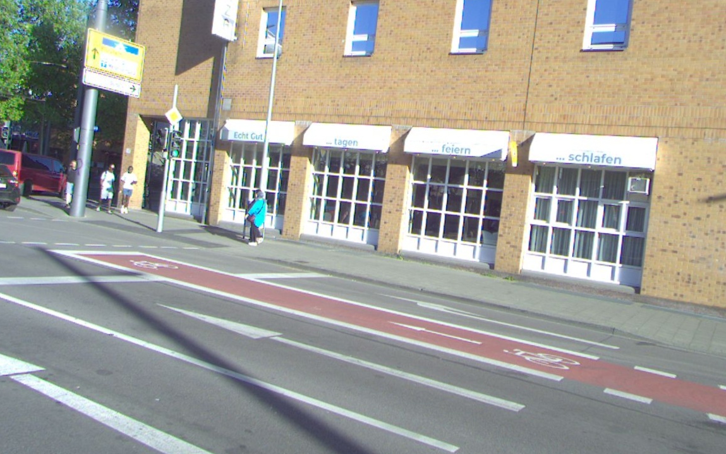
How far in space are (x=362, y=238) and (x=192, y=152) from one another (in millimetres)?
8482

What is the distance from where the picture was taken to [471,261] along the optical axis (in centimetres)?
1805

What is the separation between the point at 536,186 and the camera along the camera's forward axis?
57.3 feet

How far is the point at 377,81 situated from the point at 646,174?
8.49 m

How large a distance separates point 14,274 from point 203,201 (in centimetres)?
1545

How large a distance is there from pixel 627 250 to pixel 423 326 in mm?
8992

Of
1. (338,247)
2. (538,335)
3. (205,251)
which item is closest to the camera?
(538,335)

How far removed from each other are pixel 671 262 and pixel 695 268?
529 mm

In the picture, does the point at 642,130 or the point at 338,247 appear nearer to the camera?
the point at 642,130

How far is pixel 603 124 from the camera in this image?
1609 centimetres

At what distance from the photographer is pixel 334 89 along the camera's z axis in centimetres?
2069

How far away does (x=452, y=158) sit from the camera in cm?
1854

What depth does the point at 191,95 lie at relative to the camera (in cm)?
2449

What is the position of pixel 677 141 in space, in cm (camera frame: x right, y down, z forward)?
(775, -202, 1516)

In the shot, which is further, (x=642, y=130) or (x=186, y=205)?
(x=186, y=205)

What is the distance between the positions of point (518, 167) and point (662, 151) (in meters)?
3.67

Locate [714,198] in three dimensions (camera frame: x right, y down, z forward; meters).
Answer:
(8.38, -0.67, 14.70)

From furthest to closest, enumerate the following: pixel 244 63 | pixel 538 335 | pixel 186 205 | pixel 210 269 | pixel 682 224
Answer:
pixel 186 205 → pixel 244 63 → pixel 682 224 → pixel 210 269 → pixel 538 335

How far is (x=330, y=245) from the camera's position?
67.4ft

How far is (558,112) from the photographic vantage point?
16696 millimetres

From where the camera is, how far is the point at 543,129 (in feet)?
55.6

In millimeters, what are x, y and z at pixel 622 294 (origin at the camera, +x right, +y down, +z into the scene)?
(6552, 1654, 15690)

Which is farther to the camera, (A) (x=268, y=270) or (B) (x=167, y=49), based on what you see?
(B) (x=167, y=49)
